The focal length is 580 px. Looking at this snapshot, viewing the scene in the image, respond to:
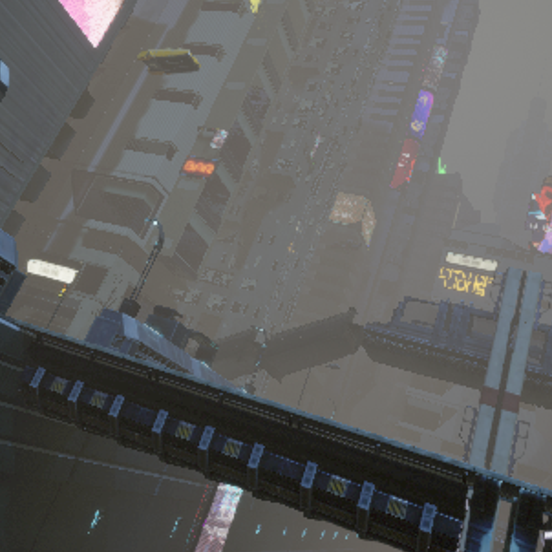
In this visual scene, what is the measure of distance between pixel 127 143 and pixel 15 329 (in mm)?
42078

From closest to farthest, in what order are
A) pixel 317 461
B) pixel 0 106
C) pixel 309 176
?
1. pixel 317 461
2. pixel 0 106
3. pixel 309 176

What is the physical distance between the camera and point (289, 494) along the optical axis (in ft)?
45.4

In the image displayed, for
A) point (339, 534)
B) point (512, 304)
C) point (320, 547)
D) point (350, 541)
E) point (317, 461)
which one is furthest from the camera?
point (350, 541)

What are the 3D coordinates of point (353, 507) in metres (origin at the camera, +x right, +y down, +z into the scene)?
(1.75, 4.99, 13.28)

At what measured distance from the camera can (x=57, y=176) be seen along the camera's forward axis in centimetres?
5591

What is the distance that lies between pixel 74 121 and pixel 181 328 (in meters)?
37.3

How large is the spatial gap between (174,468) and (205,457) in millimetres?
12666

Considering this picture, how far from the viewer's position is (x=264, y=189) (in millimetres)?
73659

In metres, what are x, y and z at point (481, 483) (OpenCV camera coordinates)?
(4.31, 4.25, 12.40)

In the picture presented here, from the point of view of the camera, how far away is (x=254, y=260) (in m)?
69.8

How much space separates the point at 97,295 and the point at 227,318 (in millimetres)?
21023

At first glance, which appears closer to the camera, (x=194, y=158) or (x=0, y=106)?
(x=0, y=106)

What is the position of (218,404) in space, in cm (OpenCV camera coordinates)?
(-134, 303, 1461)

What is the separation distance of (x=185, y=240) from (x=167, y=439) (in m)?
40.4

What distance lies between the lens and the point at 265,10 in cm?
6144

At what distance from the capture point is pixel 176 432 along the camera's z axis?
14.9 meters

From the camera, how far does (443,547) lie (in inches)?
492

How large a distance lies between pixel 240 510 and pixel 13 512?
18643 millimetres

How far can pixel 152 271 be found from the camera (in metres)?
55.4

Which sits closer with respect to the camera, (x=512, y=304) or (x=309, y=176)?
(x=512, y=304)

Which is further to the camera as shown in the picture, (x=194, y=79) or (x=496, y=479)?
(x=194, y=79)

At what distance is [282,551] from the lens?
4455 cm
